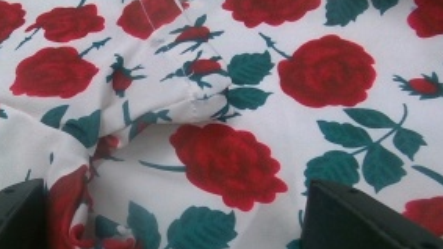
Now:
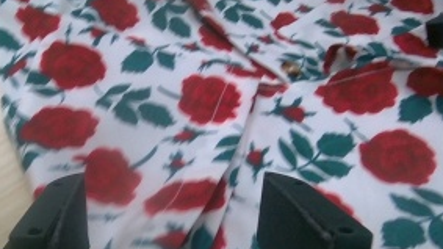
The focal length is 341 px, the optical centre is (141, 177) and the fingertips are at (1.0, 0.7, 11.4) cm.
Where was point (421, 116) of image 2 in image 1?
[355, 14]
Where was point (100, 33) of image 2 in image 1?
out of view
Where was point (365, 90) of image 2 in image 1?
out of view
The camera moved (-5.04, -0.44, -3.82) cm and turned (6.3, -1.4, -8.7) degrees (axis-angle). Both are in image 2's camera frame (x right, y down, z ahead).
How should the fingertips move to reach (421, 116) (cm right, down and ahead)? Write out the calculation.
Same point in image 1: (355, 14)
Lens distortion: small
Corrected for the turn = (355, 14) rotated by (-6.3, 1.4, 8.7) degrees = (377, 89)
Shift in x = 377 - 421 = -44 px
Pixels from centre = 377 - 141 = 236 px
Depth = (focal length * move right - pixels from centre * move ahead) / shift = (341 * (-5.04) - 236 * (-3.82)) / (-44) = (-1718.64 - (-901.52)) / (-44) = -817.12 / (-44) = 18.6 cm
Right of the camera ~ 15.5 cm
Down from the camera ~ -3.4 cm
Offset = (right, down, depth) - fingertips = (15.5, -3.4, 18.6) - (1.0, 0.7, 11.4) = (14.5, -4.1, 7.2) cm
Would closing now pinch that exact spot? no
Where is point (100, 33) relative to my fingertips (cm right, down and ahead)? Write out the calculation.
Same point in image 1: out of view, so can't triangulate
Depth ~ 20.8 cm
Right of the camera = (x - centre x) * depth / focal length = (100 - 141) * 20.8 / 341 = -2.5 cm
Down from the camera = (y - centre y) * depth / focal length = (33 - 177) * 20.8 / 341 = -8.8 cm
Offset = (right, down, depth) - fingertips = (-2.5, -8.8, 20.8) - (1.0, 0.7, 11.4) = (-3.5, -9.5, 9.4) cm
Would closing now pinch that exact spot? no
